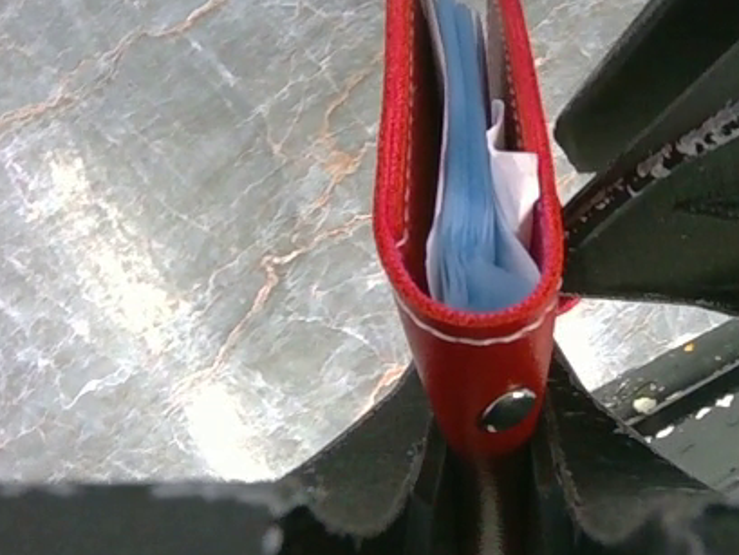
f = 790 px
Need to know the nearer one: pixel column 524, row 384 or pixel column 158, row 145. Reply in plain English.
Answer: Of the two, pixel column 524, row 384 and pixel column 158, row 145, the one nearest the camera is pixel column 524, row 384.
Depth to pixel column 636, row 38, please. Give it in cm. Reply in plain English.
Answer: Along the camera's viewing axis, pixel column 636, row 38 is 12.8cm out.
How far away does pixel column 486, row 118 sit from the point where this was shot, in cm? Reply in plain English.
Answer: The z-distance from the camera to pixel column 486, row 118 is 10.0cm.
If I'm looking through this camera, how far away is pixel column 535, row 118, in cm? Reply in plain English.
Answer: From the lens, pixel column 535, row 118 is about 9.5cm away.
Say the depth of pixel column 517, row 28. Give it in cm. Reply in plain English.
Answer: The camera sees pixel column 517, row 28 at a depth of 11.0cm.
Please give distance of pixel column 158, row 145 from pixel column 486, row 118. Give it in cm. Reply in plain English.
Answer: Going straight from pixel column 158, row 145 to pixel column 486, row 118 covers 21.2cm.
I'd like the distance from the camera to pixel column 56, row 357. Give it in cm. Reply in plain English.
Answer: The estimated depth of pixel column 56, row 357 from the camera is 30.3cm.
